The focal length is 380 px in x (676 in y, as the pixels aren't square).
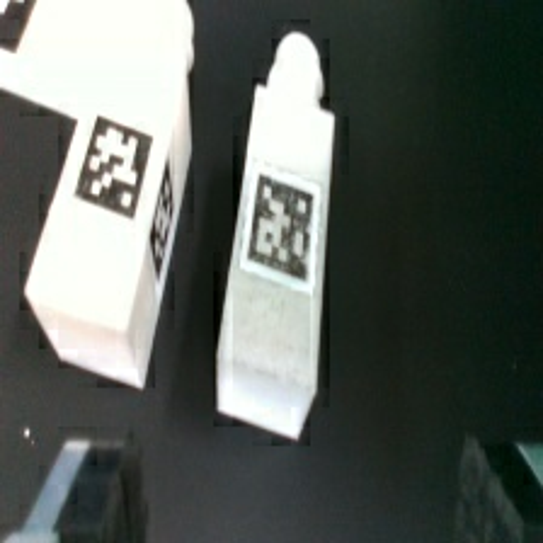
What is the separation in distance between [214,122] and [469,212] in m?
0.119

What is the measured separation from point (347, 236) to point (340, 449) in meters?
0.052

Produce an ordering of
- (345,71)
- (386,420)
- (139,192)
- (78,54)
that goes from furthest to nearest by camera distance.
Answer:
1. (345,71)
2. (78,54)
3. (386,420)
4. (139,192)

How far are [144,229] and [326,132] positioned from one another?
0.066 m

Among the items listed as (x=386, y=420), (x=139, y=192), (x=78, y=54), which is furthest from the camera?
(x=78, y=54)

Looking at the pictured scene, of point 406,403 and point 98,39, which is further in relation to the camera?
point 98,39

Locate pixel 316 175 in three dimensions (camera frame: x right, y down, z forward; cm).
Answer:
(1.4, -1.8, 13.3)

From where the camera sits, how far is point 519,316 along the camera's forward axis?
16.6cm

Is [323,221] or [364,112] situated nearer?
[323,221]

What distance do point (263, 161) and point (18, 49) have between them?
11.8cm

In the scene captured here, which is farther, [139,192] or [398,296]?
[398,296]

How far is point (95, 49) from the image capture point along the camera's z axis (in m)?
0.172

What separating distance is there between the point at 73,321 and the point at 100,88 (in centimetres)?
4.7

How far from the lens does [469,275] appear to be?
168 millimetres

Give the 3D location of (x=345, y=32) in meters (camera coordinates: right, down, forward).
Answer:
(0.036, -0.068, 0.199)

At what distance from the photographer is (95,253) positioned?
11.4cm

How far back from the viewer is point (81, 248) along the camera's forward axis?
0.374 ft

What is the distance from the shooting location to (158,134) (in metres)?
0.129

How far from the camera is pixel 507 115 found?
0.199 meters

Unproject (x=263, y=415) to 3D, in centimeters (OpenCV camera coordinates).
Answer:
(-0.4, 2.8, 13.0)

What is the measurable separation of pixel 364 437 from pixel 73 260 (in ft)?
0.339

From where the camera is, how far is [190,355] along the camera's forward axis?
14.1 cm

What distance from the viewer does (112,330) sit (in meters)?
0.111
